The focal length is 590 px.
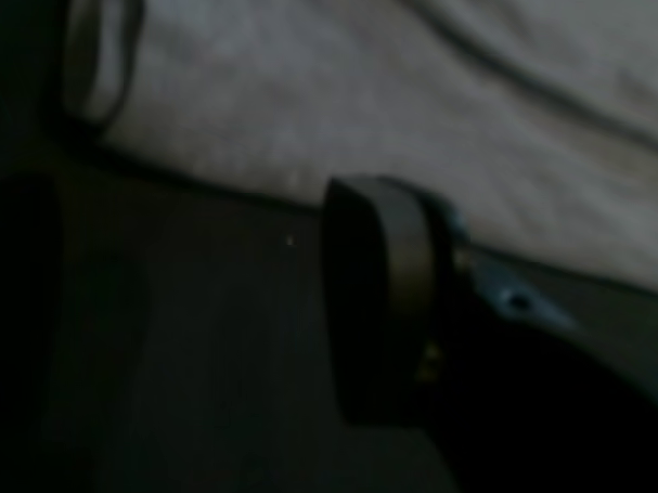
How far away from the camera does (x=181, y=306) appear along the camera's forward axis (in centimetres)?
15.6

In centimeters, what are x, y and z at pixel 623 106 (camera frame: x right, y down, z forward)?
(13.0, -6.4, 30.1)

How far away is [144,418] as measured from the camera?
0.483 feet

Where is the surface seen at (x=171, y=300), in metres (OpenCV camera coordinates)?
(-0.042, 0.015, 0.154)

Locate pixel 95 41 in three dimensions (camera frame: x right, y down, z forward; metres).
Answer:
(-0.061, -0.054, 0.146)

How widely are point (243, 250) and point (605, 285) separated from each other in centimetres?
17.8

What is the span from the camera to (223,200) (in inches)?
6.55

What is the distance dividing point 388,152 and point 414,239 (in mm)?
123

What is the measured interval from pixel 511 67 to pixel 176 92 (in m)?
0.148

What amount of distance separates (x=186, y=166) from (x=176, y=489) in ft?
0.286

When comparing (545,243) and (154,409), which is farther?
(545,243)

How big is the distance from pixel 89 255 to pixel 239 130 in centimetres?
5.8

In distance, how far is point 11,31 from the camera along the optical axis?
0.434 feet

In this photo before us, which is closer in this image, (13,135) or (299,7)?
(13,135)

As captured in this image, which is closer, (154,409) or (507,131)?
(154,409)

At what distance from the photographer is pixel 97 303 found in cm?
14.1

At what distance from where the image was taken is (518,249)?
9.67 inches

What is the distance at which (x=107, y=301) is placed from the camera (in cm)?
14.3

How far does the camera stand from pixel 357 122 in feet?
0.657

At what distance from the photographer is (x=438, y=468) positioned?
21.2 cm

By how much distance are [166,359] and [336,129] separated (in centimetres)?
9.2
